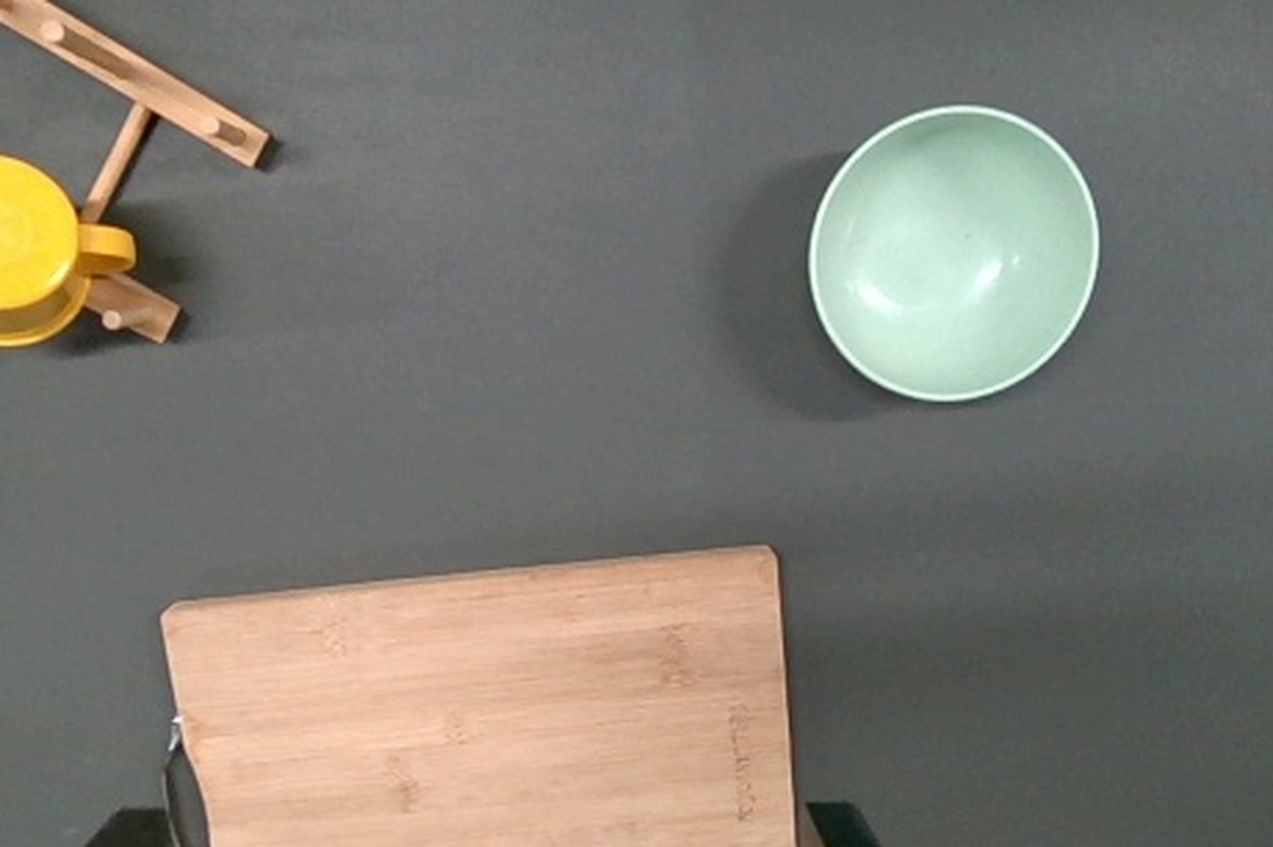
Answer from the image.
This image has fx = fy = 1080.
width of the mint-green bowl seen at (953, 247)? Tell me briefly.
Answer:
Just about 13.2 centimetres.
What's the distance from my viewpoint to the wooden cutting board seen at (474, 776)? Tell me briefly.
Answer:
It's 59.0 centimetres away.
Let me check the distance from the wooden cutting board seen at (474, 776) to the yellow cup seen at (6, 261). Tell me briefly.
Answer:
I'd say 34.7 centimetres.
